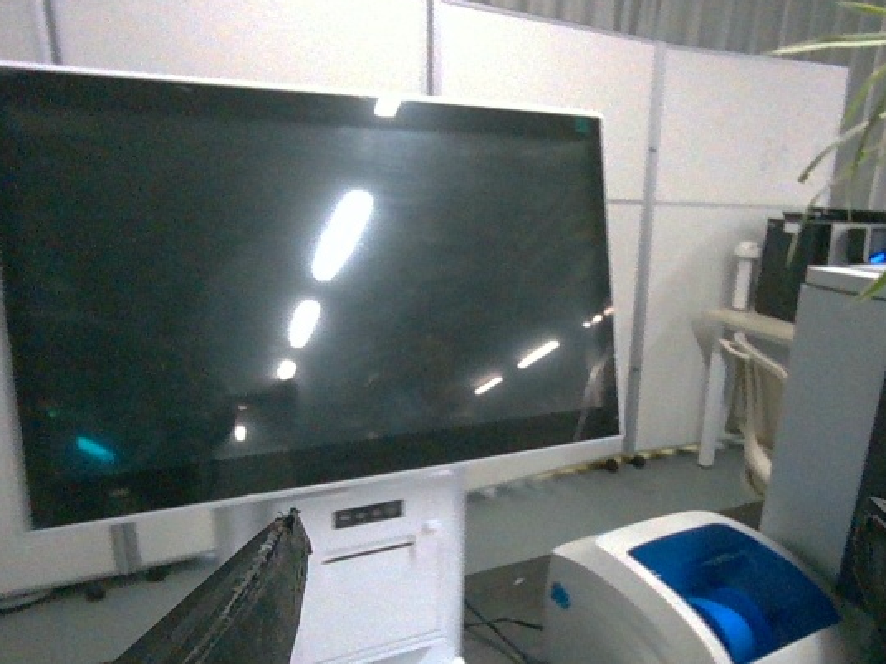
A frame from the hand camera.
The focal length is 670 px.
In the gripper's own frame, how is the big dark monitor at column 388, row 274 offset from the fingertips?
Left by 0.082 m / down by 0.068 m / forward by 0.292 m
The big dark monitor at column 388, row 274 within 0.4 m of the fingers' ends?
Yes
